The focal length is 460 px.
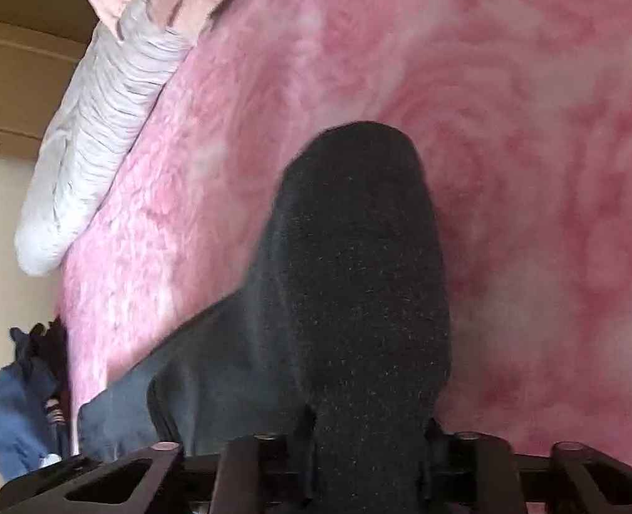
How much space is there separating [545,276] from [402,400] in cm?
6.3

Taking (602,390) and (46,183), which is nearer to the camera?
(602,390)

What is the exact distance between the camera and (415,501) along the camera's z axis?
91mm

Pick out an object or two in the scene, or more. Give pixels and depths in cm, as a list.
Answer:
- grey-white pillow [87, 133]: 66.9 cm

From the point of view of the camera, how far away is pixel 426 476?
0.09 m

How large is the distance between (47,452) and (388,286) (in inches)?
33.22

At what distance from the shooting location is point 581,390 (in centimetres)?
11.4

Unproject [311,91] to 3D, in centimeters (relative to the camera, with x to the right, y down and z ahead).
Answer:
(-0.4, -9.7, 26.3)

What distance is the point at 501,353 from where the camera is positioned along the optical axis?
0.14 m

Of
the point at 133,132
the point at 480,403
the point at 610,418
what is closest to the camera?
the point at 610,418

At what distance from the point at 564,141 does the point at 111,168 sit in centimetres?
71.3

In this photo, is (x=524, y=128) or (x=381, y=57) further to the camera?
(x=381, y=57)

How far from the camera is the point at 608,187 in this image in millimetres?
119

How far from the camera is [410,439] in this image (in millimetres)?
100

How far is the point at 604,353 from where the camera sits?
111mm

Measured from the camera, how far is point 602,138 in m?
0.12

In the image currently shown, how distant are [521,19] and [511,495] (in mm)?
167

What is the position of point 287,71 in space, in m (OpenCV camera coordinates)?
(-0.020, -0.123, 0.293)
